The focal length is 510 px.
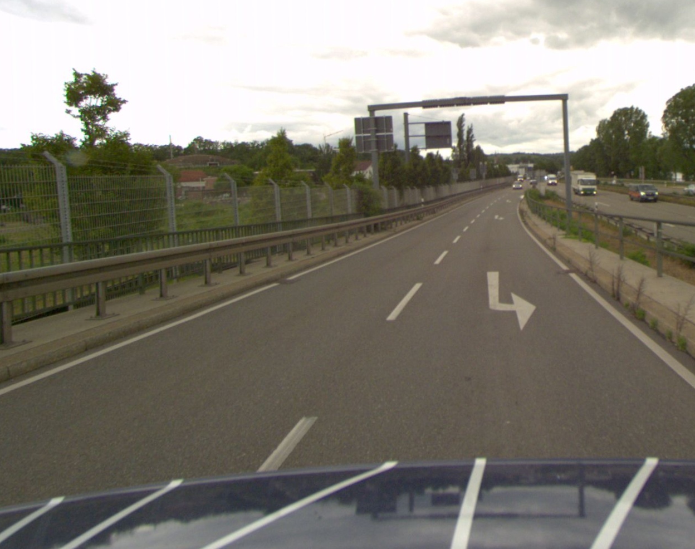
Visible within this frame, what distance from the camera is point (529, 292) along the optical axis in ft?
28.5

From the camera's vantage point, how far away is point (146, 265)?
8709 millimetres

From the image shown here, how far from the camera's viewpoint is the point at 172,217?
36.4 feet

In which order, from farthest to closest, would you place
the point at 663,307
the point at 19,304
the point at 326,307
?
1. the point at 326,307
2. the point at 19,304
3. the point at 663,307

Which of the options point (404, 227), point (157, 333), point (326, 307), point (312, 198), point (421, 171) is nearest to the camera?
point (157, 333)

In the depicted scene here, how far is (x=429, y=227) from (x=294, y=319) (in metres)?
21.0

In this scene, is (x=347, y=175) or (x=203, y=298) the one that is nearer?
(x=203, y=298)

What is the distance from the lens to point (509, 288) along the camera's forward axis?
9101mm

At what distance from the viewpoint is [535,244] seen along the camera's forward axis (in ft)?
55.0

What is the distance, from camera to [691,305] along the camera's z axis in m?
6.04

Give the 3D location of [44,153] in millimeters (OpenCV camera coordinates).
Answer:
(-5373, -2314, 10981)

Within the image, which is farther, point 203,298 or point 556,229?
point 556,229

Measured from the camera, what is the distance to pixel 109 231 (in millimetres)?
11529

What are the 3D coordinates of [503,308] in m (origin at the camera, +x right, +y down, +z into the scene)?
(2.38, 0.56, 7.56)

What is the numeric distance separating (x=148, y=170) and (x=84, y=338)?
5326 mm

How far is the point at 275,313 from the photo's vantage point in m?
8.91

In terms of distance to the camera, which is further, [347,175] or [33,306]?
[347,175]

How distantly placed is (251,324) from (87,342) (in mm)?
1876

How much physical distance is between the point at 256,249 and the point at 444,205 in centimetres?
3541

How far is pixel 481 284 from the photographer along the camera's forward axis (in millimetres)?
9851

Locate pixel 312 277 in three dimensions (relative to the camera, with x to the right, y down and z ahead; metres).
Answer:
(-0.69, 0.03, 12.71)

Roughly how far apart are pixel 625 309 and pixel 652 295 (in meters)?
0.84

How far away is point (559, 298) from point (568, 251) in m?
5.87
